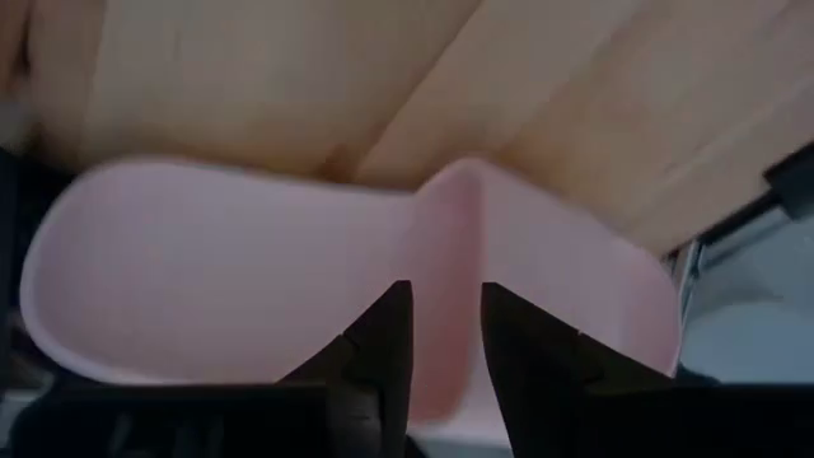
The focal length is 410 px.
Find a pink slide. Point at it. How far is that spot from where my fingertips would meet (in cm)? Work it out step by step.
Where the fingertips would meet: at (447, 305), depth ≈ 11.0 cm
Pink slide: at (207, 267), depth ≈ 14.9 cm
Forward = object depth - fingertip depth = 14.9 - 11.0 = 3.9 cm
Right of the fingertips ≈ -8.3 cm
Down from the fingertips ≈ -0.6 cm
Total distance = √(forward² + right² + down²) = √(3.9² + (-8.3)² + (-0.6)²) = 9.2 cm
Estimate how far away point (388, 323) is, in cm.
7.9
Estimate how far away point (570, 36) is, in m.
0.144
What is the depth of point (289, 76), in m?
0.140
